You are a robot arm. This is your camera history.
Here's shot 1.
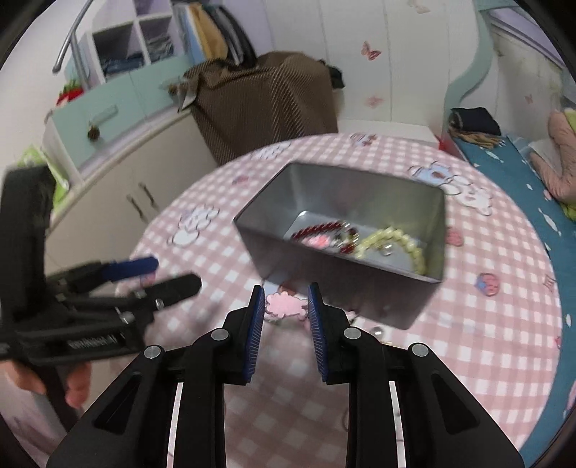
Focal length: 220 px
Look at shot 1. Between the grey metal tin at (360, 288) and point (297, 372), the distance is 0.075 m.
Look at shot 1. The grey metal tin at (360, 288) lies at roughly 0.131 m from the camera.
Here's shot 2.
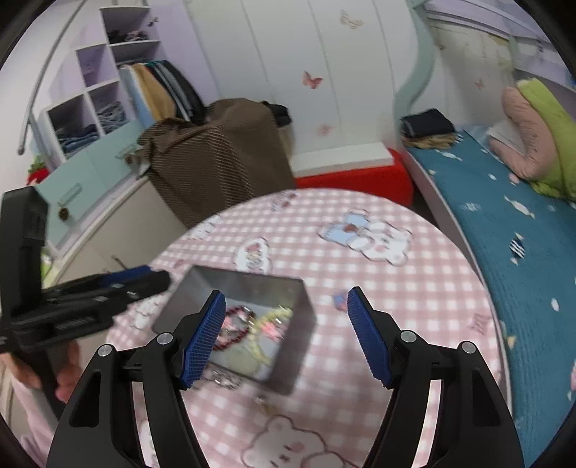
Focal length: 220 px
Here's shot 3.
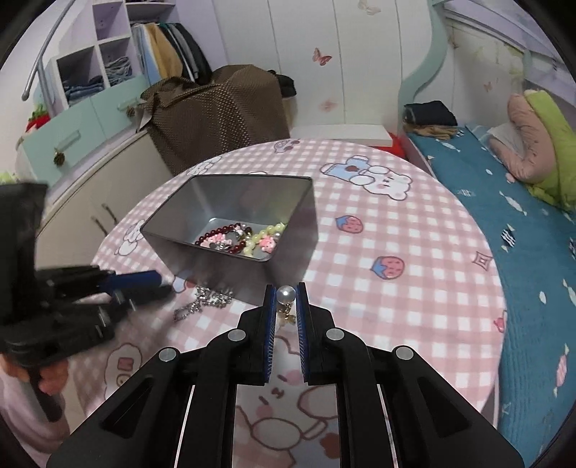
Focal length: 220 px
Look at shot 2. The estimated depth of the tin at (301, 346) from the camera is 0.183 m.
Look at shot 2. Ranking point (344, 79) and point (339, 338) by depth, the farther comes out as point (344, 79).
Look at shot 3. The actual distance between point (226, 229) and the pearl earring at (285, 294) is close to 0.147 m.
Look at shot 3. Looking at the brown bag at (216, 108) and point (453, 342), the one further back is the brown bag at (216, 108).
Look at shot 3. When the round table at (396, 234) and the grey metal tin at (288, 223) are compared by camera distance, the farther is the round table.
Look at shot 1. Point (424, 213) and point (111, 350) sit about 0.238 m from each other.
